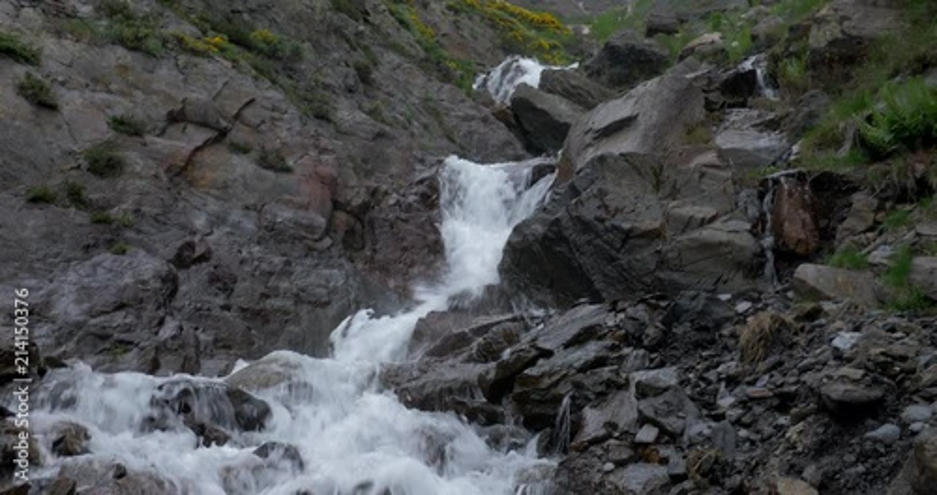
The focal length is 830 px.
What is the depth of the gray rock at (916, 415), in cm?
677.0
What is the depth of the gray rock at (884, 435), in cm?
675.8
